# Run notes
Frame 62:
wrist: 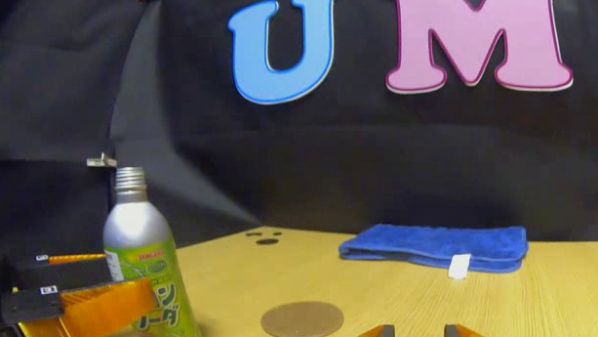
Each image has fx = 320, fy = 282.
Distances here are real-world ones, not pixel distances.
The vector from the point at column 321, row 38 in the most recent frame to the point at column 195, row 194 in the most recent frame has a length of 53.2 cm.
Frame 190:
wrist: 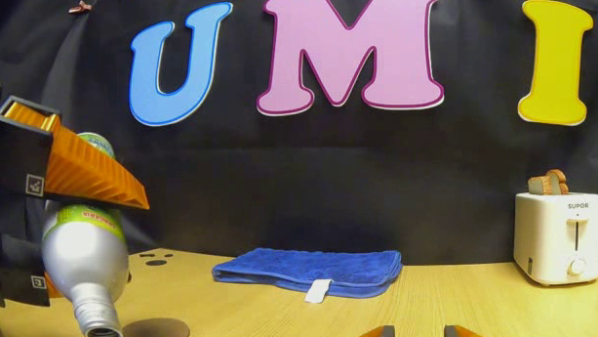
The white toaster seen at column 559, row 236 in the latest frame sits 32.6 cm from the camera.
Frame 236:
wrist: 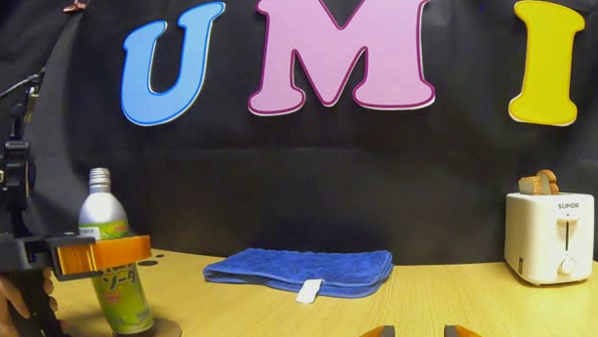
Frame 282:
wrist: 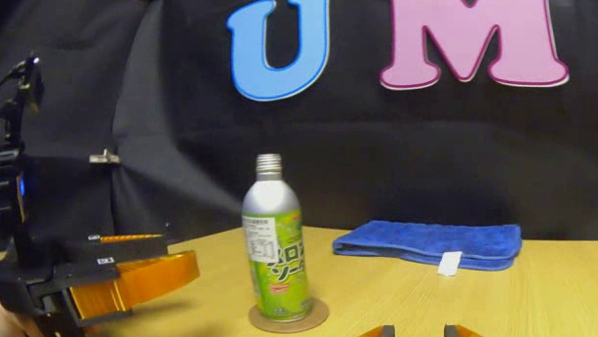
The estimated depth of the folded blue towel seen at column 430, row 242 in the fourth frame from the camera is 54.2 cm.
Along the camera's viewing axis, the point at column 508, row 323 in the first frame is 24.1 cm out.
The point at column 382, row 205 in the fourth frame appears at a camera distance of 68.8 cm.
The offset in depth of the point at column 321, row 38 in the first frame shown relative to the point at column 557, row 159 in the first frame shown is 18.2 cm.
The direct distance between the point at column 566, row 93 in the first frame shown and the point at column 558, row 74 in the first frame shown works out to 4.5 cm.
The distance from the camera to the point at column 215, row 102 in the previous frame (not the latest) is 67.1 cm.
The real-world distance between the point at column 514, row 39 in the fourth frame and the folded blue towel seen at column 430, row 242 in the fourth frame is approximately 48.6 cm.
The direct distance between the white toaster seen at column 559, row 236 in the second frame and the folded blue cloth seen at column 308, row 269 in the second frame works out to 45.4 cm.
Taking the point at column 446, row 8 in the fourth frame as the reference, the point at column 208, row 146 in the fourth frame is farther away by 31.8 cm.
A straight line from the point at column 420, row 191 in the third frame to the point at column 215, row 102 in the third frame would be 49.6 cm long.
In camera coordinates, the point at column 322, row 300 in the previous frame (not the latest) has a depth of 46.8 cm.
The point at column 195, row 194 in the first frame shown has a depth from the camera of 81.6 cm.
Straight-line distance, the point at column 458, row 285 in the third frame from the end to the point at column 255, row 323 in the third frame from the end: 34.9 cm.
